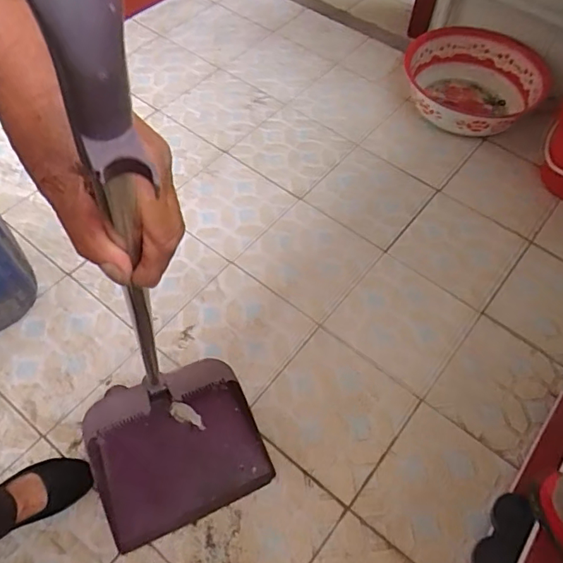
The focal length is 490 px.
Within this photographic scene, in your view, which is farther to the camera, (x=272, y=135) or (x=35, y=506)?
(x=272, y=135)

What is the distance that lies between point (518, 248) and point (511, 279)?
88mm

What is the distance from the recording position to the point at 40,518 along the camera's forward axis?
0.821 metres

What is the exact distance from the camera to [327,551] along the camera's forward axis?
81.2cm

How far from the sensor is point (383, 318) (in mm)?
1042

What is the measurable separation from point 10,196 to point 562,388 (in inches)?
51.17

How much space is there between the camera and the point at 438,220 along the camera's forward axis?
46.65 inches

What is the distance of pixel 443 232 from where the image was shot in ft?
3.813

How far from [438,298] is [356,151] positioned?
0.474m

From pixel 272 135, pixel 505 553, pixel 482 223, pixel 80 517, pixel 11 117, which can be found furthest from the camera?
pixel 272 135

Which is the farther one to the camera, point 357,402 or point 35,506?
point 357,402

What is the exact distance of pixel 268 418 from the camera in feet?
3.047

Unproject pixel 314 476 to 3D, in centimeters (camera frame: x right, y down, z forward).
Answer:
(5.9, 34.5, 87.4)

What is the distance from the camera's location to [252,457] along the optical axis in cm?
87.2

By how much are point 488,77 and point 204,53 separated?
0.839 m

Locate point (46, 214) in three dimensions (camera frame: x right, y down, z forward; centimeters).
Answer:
(-55.3, -15.8, 117.5)

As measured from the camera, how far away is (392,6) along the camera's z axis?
5.737 ft

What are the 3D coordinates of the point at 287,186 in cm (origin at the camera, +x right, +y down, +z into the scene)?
(1.6, -23.9, 123.8)

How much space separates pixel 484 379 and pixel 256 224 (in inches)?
23.67

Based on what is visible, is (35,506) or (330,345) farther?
(330,345)

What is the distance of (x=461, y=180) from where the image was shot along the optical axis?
124.2cm

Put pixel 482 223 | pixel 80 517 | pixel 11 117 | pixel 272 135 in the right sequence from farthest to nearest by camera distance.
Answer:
pixel 272 135 > pixel 482 223 > pixel 80 517 > pixel 11 117

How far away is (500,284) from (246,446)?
658mm
